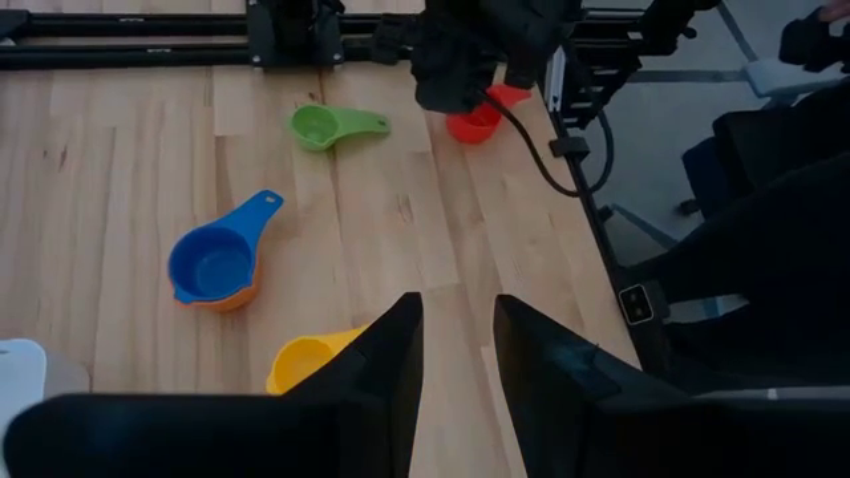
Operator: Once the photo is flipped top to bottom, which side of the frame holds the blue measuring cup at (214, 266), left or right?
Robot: left
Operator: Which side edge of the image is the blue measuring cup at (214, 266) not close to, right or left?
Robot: right
